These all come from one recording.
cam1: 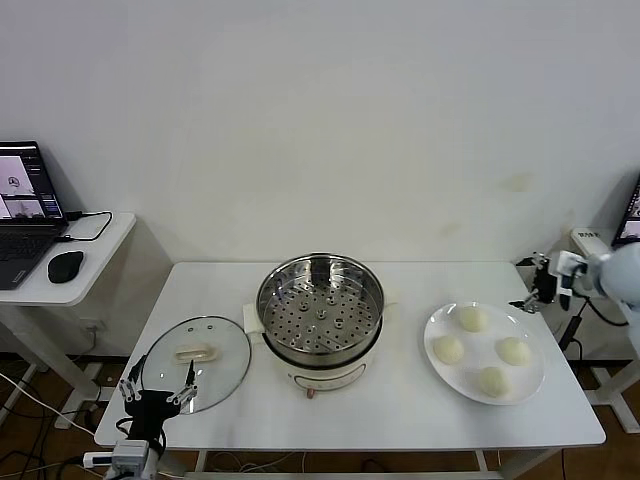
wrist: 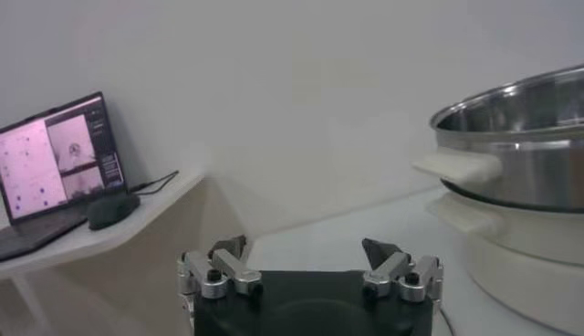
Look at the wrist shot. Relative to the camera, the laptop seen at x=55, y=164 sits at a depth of 75 cm.
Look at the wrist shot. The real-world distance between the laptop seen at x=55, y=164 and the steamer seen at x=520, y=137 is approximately 93 cm.
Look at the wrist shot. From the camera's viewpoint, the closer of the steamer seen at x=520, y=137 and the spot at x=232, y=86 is the steamer seen at x=520, y=137.
